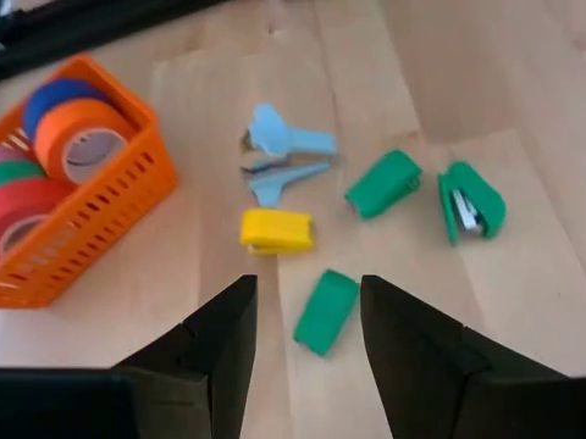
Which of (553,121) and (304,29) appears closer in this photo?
(553,121)

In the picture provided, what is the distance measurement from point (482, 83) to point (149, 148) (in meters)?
0.199

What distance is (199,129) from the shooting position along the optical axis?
0.930 feet

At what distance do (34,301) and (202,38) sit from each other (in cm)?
24.2

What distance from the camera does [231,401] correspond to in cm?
7.1

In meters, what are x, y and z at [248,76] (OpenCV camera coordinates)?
(-0.034, -0.108, 0.296)

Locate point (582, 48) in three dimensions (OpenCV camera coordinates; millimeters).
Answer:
(165, -98, 234)

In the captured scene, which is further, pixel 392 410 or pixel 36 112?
pixel 36 112

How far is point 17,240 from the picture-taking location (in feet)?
0.695

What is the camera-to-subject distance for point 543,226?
194 millimetres

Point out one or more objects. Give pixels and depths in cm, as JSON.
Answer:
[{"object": "small green stapler", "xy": [326, 311], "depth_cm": 18.3}, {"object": "orange basket", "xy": [109, 214], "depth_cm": 23.2}]

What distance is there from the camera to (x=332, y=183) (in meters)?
0.234

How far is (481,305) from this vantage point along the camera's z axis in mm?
185

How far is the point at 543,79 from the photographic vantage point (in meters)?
0.231

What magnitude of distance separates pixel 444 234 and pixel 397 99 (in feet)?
0.313

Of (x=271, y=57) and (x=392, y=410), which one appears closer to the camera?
(x=392, y=410)

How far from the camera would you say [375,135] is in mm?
242

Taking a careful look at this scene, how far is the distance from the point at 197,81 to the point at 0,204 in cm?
16.6
